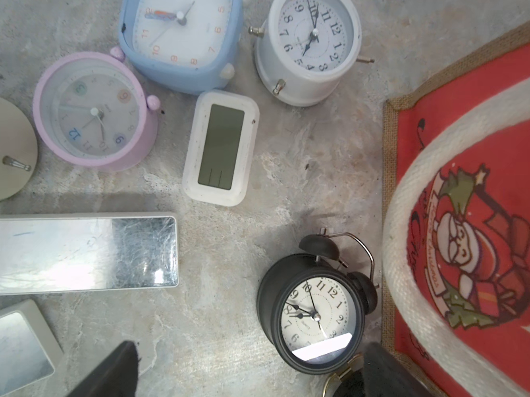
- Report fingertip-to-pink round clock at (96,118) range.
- 212 mm from the fingertips.
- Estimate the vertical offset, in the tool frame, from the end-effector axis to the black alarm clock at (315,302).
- You'd move 87 mm down.
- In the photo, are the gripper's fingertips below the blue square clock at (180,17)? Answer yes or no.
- Yes.
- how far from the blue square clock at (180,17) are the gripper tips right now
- Roughly 227 mm.
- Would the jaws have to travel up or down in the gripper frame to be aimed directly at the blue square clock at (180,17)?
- You'd move up.
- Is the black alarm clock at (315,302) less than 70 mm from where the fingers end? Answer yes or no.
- No.
